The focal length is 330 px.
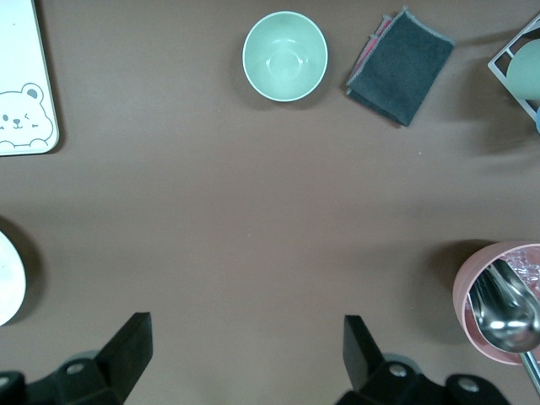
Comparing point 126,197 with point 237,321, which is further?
point 237,321

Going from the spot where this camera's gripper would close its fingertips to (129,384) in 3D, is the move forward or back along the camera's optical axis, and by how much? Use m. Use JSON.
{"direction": "back", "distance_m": 0.036}

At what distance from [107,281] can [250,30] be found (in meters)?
0.49

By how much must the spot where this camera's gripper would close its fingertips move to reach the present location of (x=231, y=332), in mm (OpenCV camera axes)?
(-63, 175, 429)

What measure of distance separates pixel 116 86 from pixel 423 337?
0.68 meters

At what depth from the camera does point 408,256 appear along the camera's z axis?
1.829 feet

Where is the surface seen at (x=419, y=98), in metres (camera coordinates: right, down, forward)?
(0.226, -0.161, 0.496)

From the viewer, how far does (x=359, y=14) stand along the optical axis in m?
0.49

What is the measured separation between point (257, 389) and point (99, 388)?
0.60 metres

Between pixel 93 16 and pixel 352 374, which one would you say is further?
pixel 93 16

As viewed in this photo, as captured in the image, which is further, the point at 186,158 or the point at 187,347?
the point at 187,347

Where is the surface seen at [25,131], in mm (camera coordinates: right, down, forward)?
(-405, -119, 531)

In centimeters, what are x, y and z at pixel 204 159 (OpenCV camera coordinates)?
(-11.1, -7.3, 53.5)

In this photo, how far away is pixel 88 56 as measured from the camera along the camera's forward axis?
0.51 meters

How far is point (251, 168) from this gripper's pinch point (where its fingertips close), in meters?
0.39

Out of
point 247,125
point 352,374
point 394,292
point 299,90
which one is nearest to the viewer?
point 352,374

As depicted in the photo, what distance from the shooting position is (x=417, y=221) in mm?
546

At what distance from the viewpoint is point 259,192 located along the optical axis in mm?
543

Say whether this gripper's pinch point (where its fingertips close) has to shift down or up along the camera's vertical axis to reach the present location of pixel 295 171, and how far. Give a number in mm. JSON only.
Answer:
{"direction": "up", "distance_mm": 112}

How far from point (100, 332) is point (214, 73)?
1.661ft

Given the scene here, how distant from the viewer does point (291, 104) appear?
0.52 meters

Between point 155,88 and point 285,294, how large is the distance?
0.41m

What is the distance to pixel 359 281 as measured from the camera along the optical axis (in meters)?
0.57

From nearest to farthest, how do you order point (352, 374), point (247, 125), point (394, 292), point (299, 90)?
point (352, 374) < point (299, 90) < point (247, 125) < point (394, 292)

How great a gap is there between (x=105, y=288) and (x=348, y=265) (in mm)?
434

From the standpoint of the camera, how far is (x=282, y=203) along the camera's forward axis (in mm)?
546

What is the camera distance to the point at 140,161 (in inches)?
21.19
